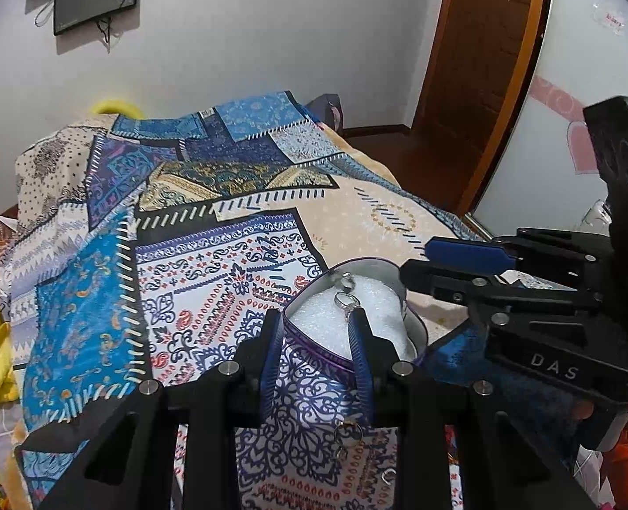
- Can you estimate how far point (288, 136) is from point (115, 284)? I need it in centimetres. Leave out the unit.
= 51
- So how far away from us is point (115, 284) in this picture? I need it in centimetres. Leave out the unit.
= 19
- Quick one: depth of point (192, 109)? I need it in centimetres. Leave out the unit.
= 112
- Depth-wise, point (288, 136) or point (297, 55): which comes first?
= point (288, 136)
